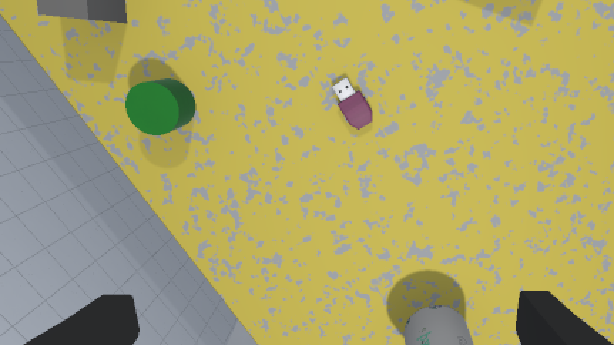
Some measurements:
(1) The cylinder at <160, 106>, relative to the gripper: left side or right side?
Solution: Left.
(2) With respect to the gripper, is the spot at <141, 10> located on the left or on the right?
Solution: Left.
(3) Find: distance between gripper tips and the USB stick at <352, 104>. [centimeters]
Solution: 21.0 centimeters.
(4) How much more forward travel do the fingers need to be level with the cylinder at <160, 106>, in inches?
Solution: 7.4 inches.
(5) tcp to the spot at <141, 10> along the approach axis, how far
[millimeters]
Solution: 217 millimeters.
